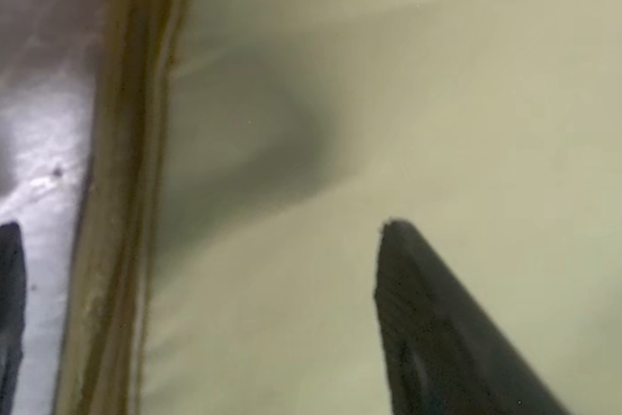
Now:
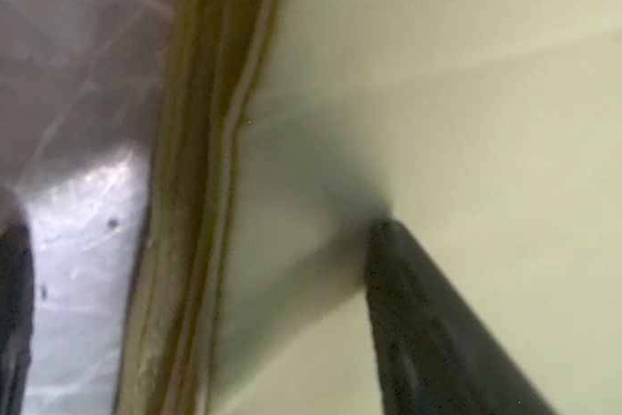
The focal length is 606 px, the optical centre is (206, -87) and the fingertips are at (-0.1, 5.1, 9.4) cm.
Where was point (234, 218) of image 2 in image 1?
[165, 153]
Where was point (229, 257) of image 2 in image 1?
[161, 189]
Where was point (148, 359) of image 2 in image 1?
[92, 300]
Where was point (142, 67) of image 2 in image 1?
[83, 25]
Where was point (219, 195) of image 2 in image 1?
[152, 136]
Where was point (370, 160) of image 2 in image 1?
[287, 97]
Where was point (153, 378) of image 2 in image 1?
[98, 318]
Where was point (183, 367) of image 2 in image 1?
[123, 303]
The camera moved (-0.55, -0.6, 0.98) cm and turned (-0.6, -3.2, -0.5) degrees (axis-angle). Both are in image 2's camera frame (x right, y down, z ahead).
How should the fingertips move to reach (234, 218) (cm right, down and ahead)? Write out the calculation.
Same point in image 1: (165, 153)
Lens distortion: small
Without the rotation = (165, 153) rotated by (0.6, 3.2, 0.5) degrees = (197, 145)
Parallax in y = 145 − 218 = -73 px
Pixels from centre = 145 − (-87) = 232 px
Depth = (focal length × move down − pixels from centre × move ahead) ÷ parallax = (606 × (-0.6) − 232 × 0.98) ÷ (-73) = (-363.6 − 227.36) ÷ (-73) = -590.96 ÷ (-73) = 8.1 cm
Right of the camera ≈ 0.4 cm
Down from the camera ≈ 3.8 cm
From the fingertips = (right, down, depth) − fingertips = (0.4, 3.8, 8.1) − (-0.1, 5.1, 9.4) = (0.5, -1.3, -1.3) cm
Between the fingers? maybe
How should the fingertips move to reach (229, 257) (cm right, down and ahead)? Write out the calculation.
Same point in image 1: (161, 189)
Lens distortion: small
Without the rotation = (161, 189) rotated by (0.6, 3.2, 0.5) degrees = (193, 180)
Parallax in y = 180 − 257 = -77 px
Pixels from centre = 180 − (-87) = 267 px
Depth = (focal length × move down − pixels from centre × move ahead) ÷ parallax = (606 × (-0.6) − 267 × 0.98) ÷ (-77) = (-363.6 − 261.66) ÷ (-77) = -625.26 ÷ (-77) = 8.1 cm
Right of the camera ≈ 0.3 cm
Down from the camera ≈ 4.3 cm
From the fingertips = (right, down, depth) − fingertips = (0.3, 4.3, 8.1) − (-0.1, 5.1, 9.4) = (0.4, -0.8, -1.3) cm
Between the fingers? maybe
